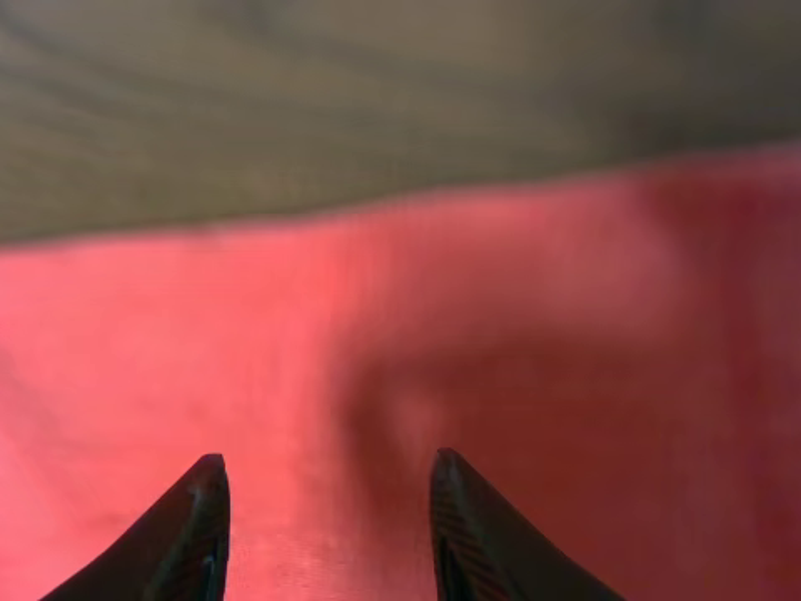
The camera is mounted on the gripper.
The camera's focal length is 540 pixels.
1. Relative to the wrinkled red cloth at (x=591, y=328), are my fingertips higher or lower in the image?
Lower.
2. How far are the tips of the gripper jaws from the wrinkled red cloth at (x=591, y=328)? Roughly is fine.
8 centimeters.
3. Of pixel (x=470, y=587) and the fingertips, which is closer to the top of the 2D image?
The fingertips.
